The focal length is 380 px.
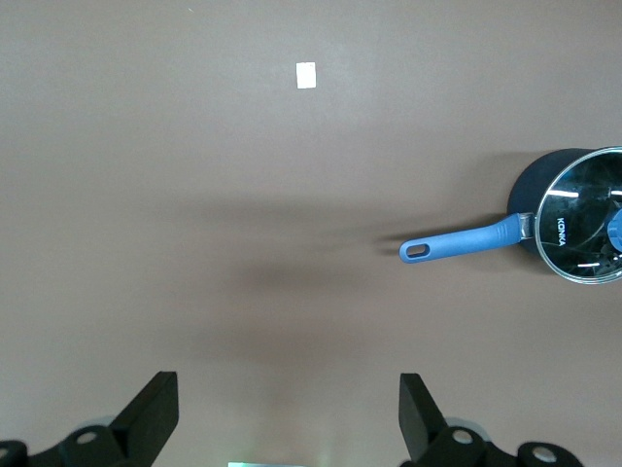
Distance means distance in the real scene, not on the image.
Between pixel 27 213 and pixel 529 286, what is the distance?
0.745 m

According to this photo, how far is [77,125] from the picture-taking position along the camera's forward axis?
0.500m

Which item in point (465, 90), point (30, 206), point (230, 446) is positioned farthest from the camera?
point (230, 446)

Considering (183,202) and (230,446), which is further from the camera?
(230,446)

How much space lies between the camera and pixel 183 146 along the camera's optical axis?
0.508 meters

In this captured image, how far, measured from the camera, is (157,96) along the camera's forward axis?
0.491 metres

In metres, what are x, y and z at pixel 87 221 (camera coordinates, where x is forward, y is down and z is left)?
(0.535, -0.023, 0.324)

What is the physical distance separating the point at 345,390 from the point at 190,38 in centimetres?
56.2

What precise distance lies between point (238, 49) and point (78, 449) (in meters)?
0.483

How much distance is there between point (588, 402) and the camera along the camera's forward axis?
24.66 inches

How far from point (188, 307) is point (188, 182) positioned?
0.629ft

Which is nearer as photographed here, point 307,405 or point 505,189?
point 505,189

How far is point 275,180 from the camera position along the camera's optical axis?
20.60 inches

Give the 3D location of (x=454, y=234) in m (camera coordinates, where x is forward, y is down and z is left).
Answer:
(0.455, -0.003, -0.170)

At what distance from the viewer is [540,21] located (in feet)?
1.556

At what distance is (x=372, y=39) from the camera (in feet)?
1.566

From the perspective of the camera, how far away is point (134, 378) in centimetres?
60.6
